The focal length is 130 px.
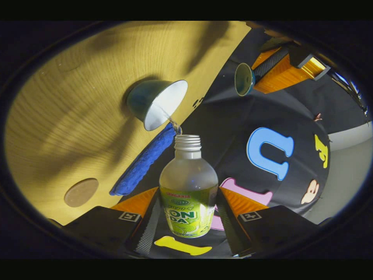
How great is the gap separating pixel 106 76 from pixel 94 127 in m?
0.072

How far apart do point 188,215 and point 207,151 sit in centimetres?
46.8

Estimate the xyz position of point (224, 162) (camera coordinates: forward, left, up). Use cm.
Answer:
(53.3, -17.0, -11.4)

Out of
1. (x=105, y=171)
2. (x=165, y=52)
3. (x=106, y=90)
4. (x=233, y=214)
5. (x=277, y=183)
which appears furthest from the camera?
(x=277, y=183)

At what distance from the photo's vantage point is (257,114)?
0.620 m

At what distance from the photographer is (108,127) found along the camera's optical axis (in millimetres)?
151

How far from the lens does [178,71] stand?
0.698ft

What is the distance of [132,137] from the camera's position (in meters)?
0.244

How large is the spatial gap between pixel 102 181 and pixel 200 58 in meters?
0.400

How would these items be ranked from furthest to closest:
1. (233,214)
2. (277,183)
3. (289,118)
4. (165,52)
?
(289,118)
(277,183)
(165,52)
(233,214)

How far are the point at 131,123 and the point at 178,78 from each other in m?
0.148

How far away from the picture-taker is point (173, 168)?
0.380 ft

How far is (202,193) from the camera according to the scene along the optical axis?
105 mm

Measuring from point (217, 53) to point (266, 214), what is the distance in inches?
17.78

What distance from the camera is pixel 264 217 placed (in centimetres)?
6.0

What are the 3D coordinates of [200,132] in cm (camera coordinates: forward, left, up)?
(61.0, -6.7, 4.5)

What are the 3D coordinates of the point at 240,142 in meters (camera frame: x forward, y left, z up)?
(0.562, -0.260, -0.013)

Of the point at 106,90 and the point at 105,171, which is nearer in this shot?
the point at 106,90

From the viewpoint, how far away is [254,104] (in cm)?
65.0

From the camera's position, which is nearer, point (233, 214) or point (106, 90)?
point (233, 214)

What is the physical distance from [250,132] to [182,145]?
1.878 ft

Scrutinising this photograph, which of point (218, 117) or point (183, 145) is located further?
point (218, 117)

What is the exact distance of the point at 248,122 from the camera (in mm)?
603
